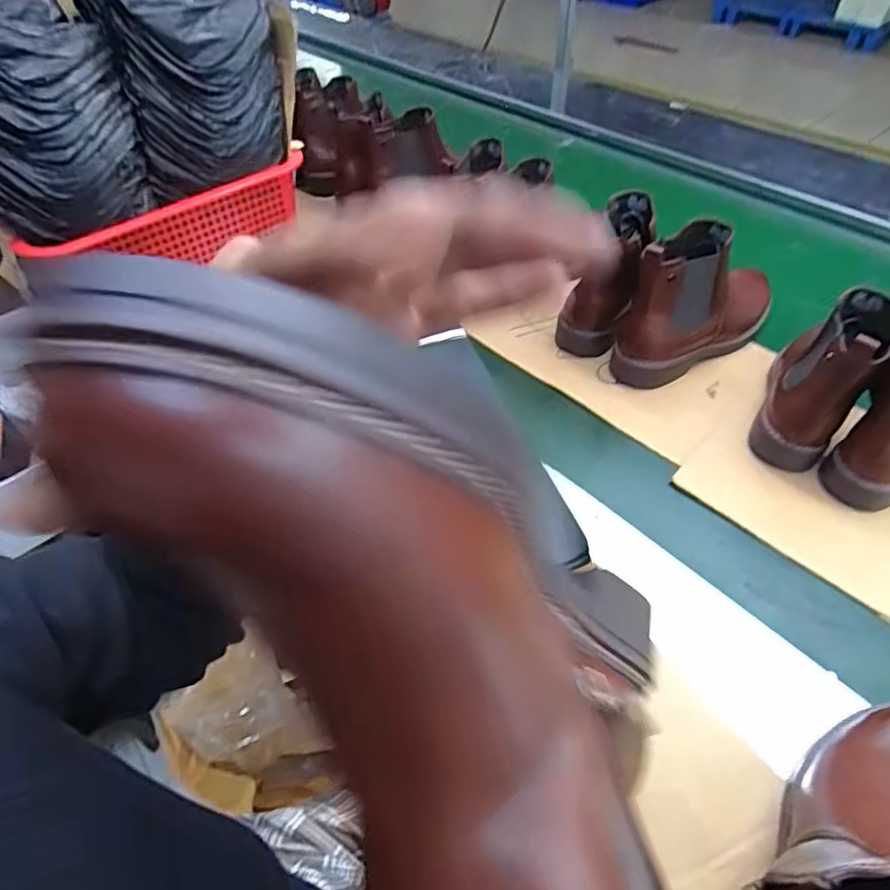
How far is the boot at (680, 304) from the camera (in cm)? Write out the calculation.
Edge pixels: (608, 366), (768, 280)
Real size ~ 21.8 cm
Size in pixels = sqrt((768 - 608)**2 + (366 - 280)**2) = 182 px
Focal length ~ 580 px
Depth = focal length * real size / size in pixels = 580 * 21.8 / 182 = 69.5 cm
